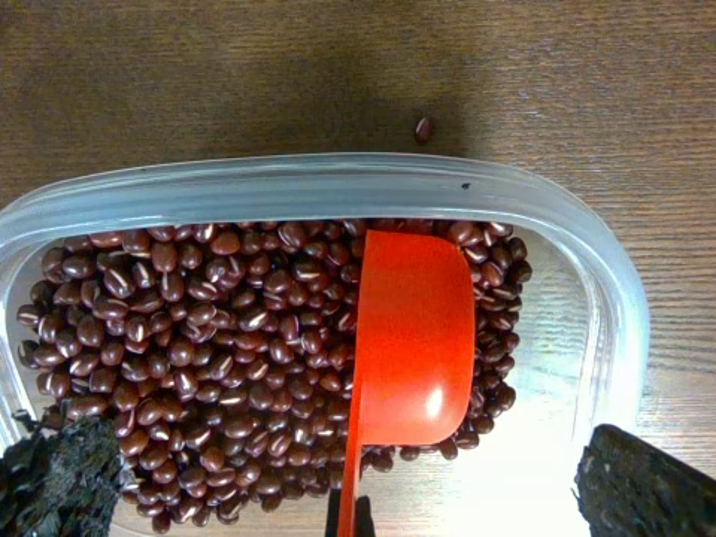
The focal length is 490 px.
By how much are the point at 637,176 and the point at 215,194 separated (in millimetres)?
144

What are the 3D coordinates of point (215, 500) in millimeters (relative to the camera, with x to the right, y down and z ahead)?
(-42, 69, 143)

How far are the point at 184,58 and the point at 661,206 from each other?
0.558 feet

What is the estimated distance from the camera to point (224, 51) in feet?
0.50

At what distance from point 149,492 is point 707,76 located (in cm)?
21.4

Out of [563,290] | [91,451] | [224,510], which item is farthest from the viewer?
[563,290]

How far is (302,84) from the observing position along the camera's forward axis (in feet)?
0.52

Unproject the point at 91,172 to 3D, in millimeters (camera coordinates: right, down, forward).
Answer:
(-94, -34, 169)

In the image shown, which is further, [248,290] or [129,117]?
[129,117]

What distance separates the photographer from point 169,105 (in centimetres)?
16.0

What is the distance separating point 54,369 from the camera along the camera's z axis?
12.2cm

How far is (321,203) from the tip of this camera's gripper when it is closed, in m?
0.05

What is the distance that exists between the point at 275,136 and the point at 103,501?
4.60 inches

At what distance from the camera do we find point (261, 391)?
0.14 meters

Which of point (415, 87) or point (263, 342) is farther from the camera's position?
point (415, 87)

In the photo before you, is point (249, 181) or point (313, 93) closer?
point (249, 181)

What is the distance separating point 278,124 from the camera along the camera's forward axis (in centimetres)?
16.2

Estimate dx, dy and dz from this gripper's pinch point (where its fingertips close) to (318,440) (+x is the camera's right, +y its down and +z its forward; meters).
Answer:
(-0.011, 0.017, 0.049)

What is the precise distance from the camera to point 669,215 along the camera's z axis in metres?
0.17

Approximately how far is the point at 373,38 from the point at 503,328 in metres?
0.10

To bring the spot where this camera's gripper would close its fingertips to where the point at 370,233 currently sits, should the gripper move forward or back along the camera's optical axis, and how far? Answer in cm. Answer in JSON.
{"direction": "forward", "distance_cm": 2.9}

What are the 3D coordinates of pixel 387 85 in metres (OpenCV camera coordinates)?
(0.009, -0.059, 0.157)

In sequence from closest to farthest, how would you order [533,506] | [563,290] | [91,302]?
1. [91,302]
2. [563,290]
3. [533,506]

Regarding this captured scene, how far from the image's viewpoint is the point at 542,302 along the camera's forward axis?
7.28 inches

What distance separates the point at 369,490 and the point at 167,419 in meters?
0.12

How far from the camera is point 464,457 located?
0.703ft

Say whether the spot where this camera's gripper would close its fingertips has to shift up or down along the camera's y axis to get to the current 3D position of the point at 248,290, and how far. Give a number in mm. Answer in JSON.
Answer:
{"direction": "up", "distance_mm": 29}
